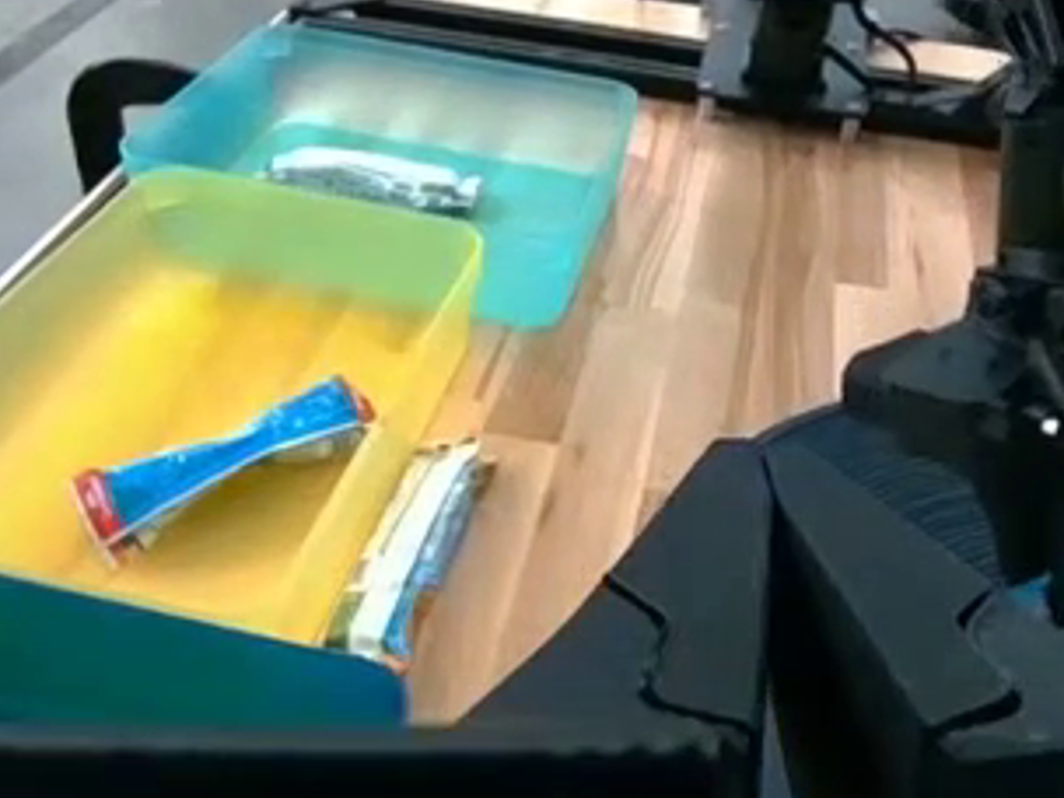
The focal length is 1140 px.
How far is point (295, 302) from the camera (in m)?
0.618
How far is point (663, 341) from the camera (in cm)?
62.9
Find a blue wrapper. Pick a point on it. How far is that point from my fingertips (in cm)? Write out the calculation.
Where the fingertips would meet: pixel (777, 504), depth: about 11.0 cm
Blue wrapper: pixel (131, 495), depth: about 47.5 cm
Forward = object depth - fingertip depth = 47.5 - 11.0 = 36.5 cm
Right of the fingertips: about -23.8 cm
Down from the fingertips: about 6.0 cm
Total distance = sqrt(forward^2 + right^2 + down^2) = sqrt(36.5^2 + (-23.8)^2 + 6.0^2) = 44.0 cm
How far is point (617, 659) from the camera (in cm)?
6.4
